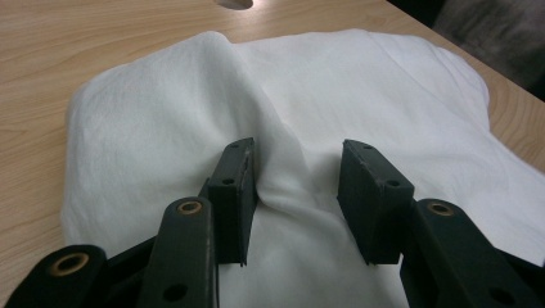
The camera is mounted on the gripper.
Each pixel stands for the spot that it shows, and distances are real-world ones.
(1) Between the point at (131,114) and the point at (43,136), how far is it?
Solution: ~8.3 centimetres
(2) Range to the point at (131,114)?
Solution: ~13.3 centimetres
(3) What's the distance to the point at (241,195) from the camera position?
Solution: ~8.0 centimetres
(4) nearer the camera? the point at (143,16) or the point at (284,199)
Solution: the point at (284,199)
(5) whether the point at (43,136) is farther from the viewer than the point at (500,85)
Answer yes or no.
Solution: no
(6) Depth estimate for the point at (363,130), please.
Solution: ~15.4 centimetres
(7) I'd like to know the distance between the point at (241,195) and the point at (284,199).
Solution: ~3.3 centimetres
